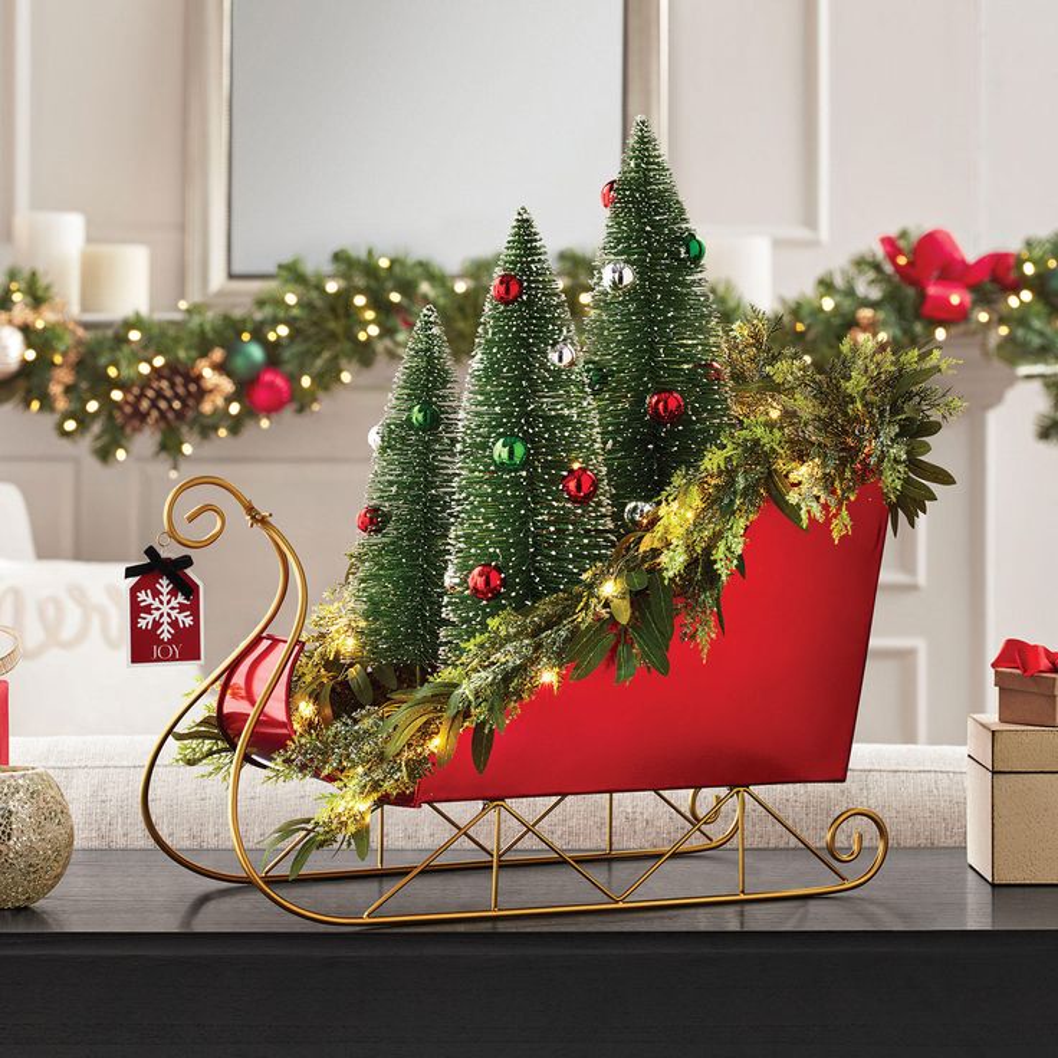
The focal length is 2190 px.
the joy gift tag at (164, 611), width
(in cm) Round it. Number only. 5
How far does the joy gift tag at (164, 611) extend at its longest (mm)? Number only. 78
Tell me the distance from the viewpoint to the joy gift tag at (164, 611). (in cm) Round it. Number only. 148
